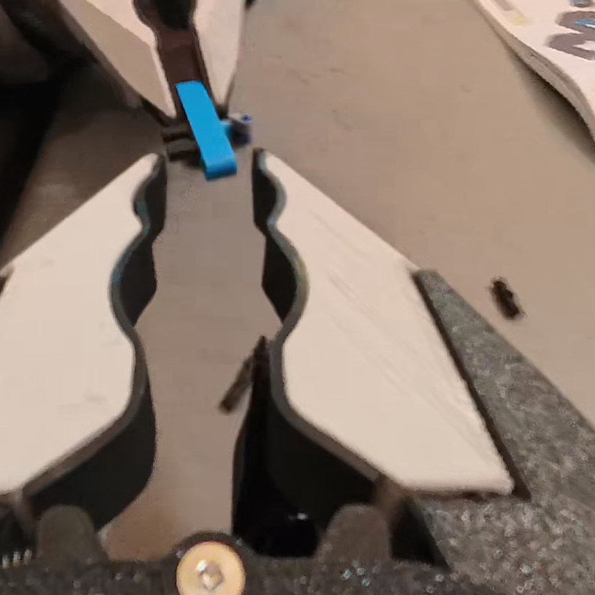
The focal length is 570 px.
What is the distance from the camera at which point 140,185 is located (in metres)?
0.11

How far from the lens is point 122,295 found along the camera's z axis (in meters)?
0.09

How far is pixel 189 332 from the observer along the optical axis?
22.6cm

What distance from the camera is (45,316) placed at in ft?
0.27

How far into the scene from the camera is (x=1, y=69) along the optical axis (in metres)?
0.28
